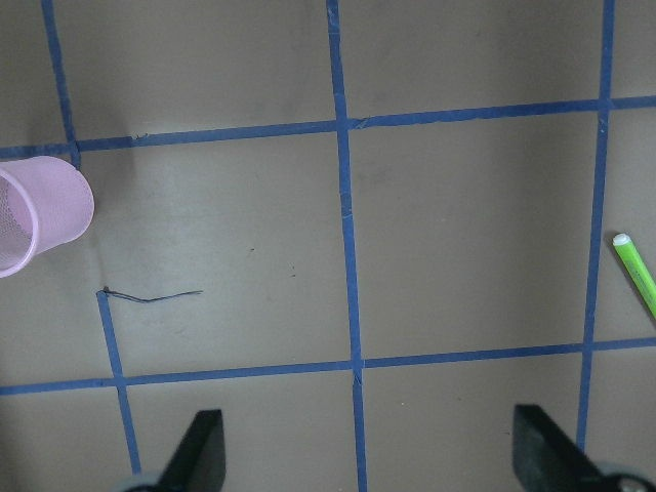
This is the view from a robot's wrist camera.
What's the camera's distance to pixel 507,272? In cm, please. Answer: 46.7 centimeters.
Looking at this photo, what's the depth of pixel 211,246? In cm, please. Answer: 45.8 centimeters.
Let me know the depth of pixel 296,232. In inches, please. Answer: 17.9 inches.
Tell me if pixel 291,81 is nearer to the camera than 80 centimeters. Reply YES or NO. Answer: YES.
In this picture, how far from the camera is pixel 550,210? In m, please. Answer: 0.452 meters.
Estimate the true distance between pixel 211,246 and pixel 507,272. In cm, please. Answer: 28.9 centimeters.
